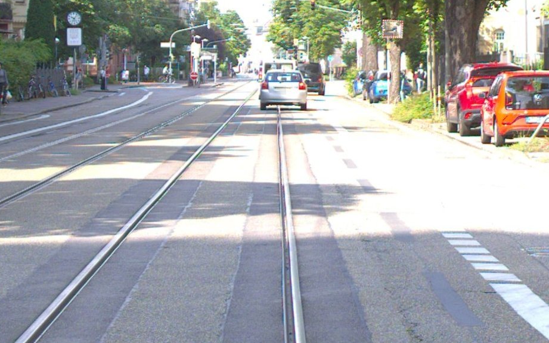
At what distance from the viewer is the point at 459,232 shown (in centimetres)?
1855

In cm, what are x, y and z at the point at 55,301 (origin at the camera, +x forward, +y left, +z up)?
(1304, 139, -82)

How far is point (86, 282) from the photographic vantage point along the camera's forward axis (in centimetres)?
1357

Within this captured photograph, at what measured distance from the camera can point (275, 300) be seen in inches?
512

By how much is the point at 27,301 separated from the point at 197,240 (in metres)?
4.35

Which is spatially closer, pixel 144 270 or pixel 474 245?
pixel 144 270

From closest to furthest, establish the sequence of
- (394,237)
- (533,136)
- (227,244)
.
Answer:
(227,244), (394,237), (533,136)

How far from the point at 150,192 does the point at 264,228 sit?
5.35 metres

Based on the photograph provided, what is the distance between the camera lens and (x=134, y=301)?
1303 cm

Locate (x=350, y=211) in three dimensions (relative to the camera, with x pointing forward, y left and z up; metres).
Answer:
(20.68, -0.77, -0.41)

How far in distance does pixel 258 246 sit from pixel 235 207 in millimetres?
4305

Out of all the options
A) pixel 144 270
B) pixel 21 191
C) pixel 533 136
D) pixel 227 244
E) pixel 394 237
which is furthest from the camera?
pixel 533 136

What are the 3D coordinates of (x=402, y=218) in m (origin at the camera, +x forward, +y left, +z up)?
(20.17, -1.26, -0.46)

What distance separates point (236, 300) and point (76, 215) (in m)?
7.06

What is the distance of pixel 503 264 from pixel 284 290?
2867 millimetres

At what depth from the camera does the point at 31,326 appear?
11.8 meters

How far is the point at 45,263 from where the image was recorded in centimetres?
1515

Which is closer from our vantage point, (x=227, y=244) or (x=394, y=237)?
(x=227, y=244)

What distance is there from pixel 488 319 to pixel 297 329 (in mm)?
1238

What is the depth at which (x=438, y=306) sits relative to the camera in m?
12.9

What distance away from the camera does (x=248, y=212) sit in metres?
20.2

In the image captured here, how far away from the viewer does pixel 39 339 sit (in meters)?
11.2

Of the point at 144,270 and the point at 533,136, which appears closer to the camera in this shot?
the point at 144,270
